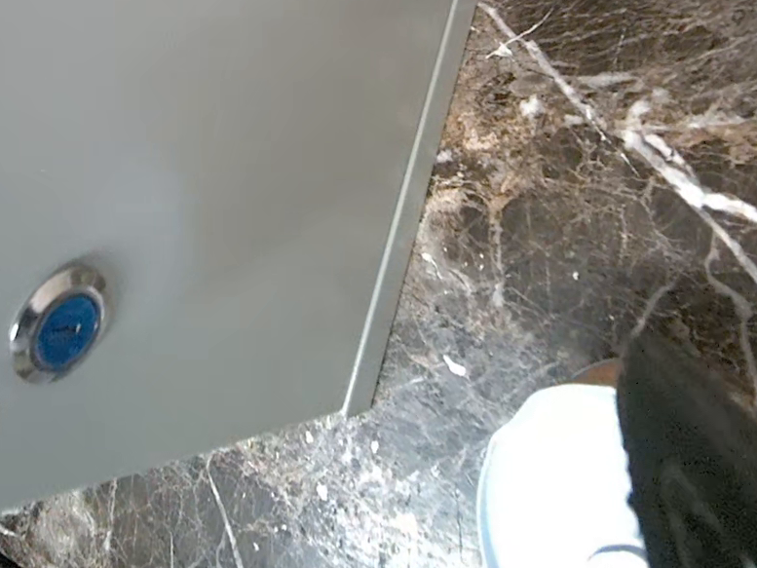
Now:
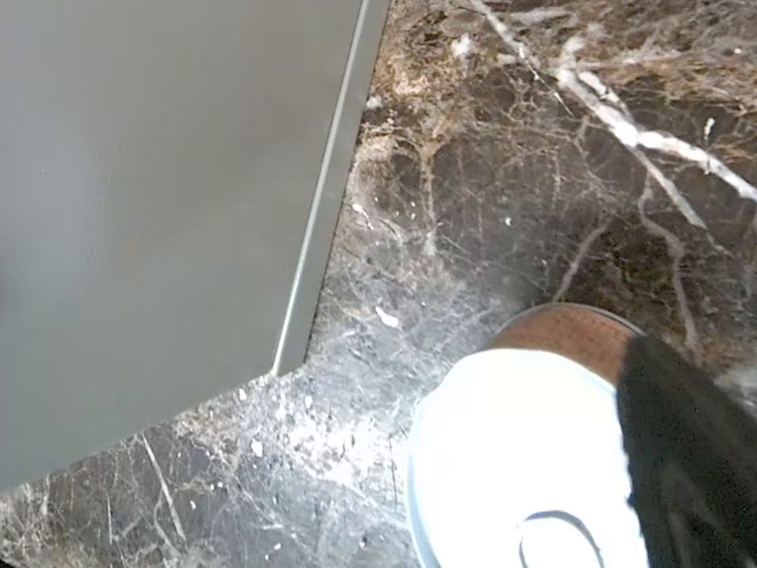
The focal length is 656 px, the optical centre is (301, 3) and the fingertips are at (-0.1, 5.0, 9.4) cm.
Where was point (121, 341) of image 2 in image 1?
[216, 353]
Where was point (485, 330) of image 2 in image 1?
[552, 381]
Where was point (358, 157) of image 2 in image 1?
[428, 208]
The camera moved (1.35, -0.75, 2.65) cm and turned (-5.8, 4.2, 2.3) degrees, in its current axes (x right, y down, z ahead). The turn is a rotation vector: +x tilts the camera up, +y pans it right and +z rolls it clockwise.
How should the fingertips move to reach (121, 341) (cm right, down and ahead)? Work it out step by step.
Match in image 1: (216, 353)
Lens distortion: small
With the camera's turn undone = (216, 353) rotated by (5.8, -4.2, -2.3) degrees = (184, 279)
Parallax in x = 184 − 121 = 63 px
Pixels from centre = 184 − 301 = -117 px
Depth = (focal length × move right − pixels from centre × move ahead) / parallax = (656 × 1.35 − (-117) × 2.65) / 63 = (885.6 − (-310.05)) / 63 = 1195.65 / 63 = 19.0 cm
Right of the camera ≈ -5.2 cm
Down from the camera ≈ 9.2 cm
Offset = (right, down, depth) − fingertips = (-5.2, 9.2, 19.0) − (-0.1, 5.0, 9.4) = (-5.1, 4.2, 9.6) cm
Between the fingers? no
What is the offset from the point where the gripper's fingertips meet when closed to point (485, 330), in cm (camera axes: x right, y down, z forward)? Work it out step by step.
Match in image 1: (552, 381)
Lens distortion: small, but non-square pixels can throw off triangulation
Depth by eye ≈ 24.0 cm
Right of the camera ≈ 6.7 cm
Down from the camera ≈ 11.2 cm
Offset = (right, down, depth) − fingertips = (6.7, 11.2, 24.0) − (-0.1, 5.0, 9.4) = (6.8, 6.2, 14.6) cm
Between the fingers? no
